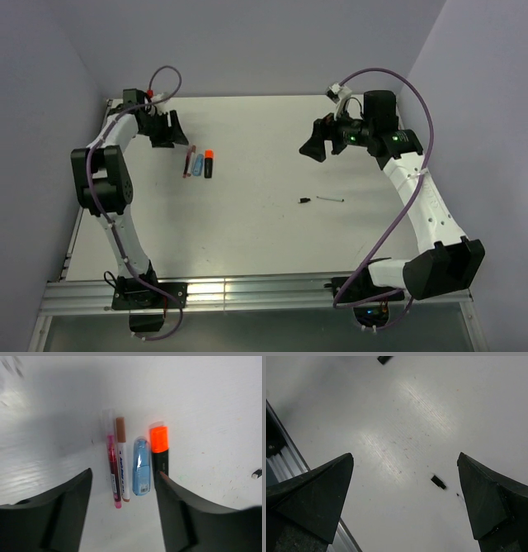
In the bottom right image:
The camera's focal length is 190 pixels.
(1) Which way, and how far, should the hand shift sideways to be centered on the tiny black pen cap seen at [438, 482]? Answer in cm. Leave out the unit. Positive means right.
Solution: 6.2
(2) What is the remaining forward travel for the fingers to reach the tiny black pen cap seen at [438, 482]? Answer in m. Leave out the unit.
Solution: 0.096
